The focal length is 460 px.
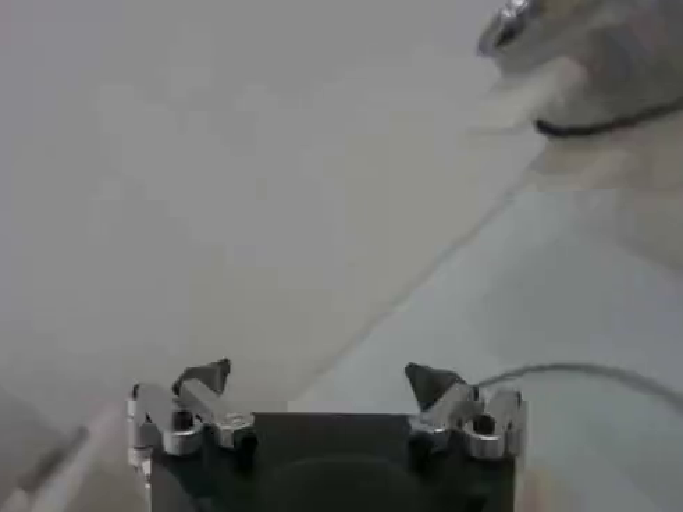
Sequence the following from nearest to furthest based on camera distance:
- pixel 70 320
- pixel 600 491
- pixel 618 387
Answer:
pixel 600 491, pixel 618 387, pixel 70 320

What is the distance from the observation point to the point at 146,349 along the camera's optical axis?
26.27 inches

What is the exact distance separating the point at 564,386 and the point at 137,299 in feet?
1.795

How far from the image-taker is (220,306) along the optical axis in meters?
0.661

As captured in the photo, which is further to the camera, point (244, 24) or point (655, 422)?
point (244, 24)

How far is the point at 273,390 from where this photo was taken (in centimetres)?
70.8

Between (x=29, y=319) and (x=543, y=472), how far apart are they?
67.6 centimetres

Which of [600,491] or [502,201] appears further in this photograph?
[502,201]

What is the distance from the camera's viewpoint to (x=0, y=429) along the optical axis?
0.678 m

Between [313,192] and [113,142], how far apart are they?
10.83 inches

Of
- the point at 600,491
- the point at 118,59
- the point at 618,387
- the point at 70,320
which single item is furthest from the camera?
the point at 70,320

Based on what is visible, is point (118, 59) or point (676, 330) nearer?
point (676, 330)

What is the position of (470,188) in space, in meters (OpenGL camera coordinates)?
(0.174, 0.092, -0.646)

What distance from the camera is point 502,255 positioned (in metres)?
0.538

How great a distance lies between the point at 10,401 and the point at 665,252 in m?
0.848

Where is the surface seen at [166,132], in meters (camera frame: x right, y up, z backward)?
(-0.232, 0.162, -0.585)

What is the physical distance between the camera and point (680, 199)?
0.316 meters

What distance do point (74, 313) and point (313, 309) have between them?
0.354m

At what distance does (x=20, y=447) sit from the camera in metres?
0.689

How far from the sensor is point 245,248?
25.21 inches

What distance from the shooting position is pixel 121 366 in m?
0.670

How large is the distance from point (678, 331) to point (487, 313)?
18.7cm

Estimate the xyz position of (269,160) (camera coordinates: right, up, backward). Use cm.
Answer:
(-9.8, 12.8, -61.0)
